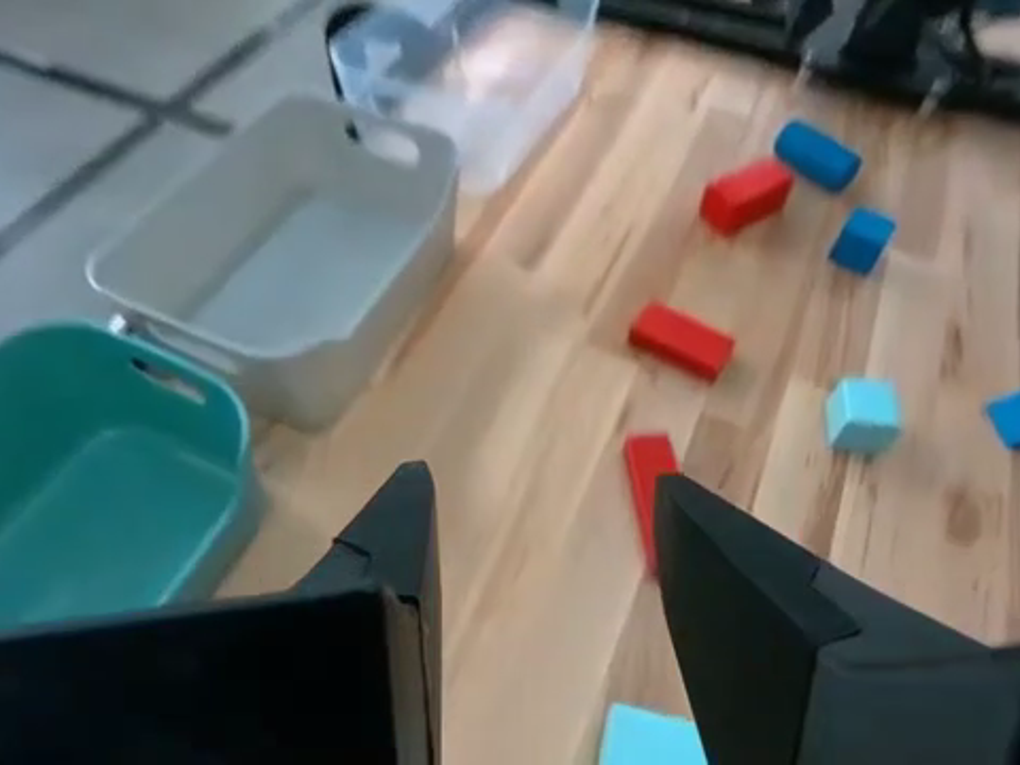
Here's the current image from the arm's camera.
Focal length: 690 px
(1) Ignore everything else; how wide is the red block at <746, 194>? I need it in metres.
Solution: 0.038 metres
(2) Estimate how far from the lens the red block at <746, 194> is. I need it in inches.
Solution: 18.8 inches
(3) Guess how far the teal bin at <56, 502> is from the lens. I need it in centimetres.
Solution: 35.6 centimetres
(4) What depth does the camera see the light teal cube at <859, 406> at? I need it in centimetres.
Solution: 37.8 centimetres
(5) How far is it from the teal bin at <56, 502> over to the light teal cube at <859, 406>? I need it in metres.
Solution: 0.432 metres
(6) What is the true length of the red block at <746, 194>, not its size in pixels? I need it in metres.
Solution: 0.071 metres
